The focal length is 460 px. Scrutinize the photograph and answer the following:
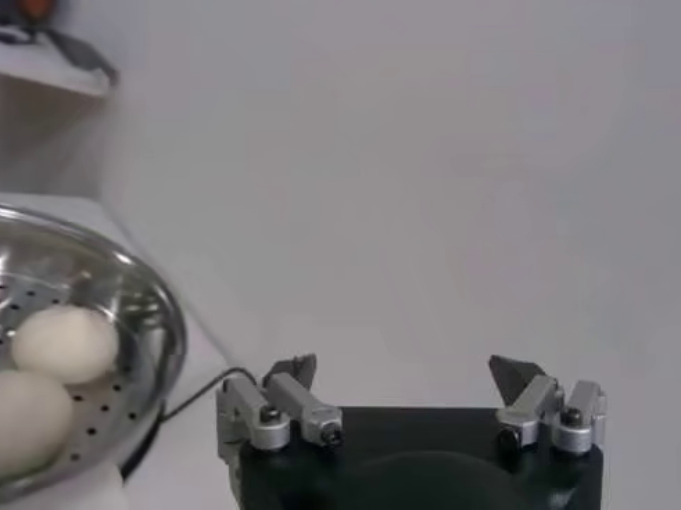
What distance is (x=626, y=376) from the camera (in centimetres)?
39.0

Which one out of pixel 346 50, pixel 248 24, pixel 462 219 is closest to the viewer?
pixel 462 219

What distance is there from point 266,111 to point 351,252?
26.1 cm

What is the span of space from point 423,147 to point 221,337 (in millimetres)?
420

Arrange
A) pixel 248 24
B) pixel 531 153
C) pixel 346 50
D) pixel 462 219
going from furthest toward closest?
pixel 248 24, pixel 346 50, pixel 462 219, pixel 531 153

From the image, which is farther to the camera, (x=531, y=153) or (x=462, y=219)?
(x=462, y=219)

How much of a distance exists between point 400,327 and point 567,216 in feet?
0.77

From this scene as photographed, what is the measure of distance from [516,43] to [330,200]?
0.965ft

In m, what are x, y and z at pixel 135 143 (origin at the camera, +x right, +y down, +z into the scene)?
(-0.395, -0.216, 0.932)

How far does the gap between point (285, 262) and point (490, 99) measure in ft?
1.20

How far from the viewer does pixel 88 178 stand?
1.06 metres

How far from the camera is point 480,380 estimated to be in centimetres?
47.8

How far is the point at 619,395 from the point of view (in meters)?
0.39

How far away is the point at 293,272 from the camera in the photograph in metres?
0.68

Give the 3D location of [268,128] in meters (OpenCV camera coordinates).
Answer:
(-0.105, -0.189, 0.699)

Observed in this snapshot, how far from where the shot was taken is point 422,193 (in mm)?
535

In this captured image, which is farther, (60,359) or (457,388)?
(457,388)

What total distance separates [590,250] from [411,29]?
323 millimetres

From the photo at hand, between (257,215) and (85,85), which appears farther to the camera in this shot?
(85,85)

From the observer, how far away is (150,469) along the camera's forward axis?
1.675 ft

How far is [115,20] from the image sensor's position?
0.94 metres

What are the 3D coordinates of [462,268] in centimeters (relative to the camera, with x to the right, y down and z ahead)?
(13.7, 1.5, 50.4)

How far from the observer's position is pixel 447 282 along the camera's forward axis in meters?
0.52
